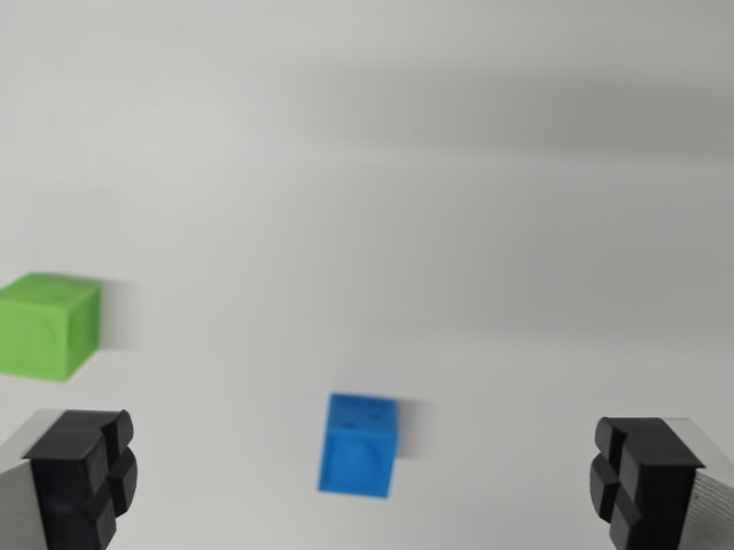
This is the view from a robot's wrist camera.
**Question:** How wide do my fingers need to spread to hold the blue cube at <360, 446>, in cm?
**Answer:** 5.3

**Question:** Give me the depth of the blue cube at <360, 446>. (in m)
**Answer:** 0.423

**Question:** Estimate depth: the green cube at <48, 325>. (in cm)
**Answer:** 39.0

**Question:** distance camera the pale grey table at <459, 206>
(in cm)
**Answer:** 42.6

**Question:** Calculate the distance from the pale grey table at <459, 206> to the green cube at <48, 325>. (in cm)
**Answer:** 29.4

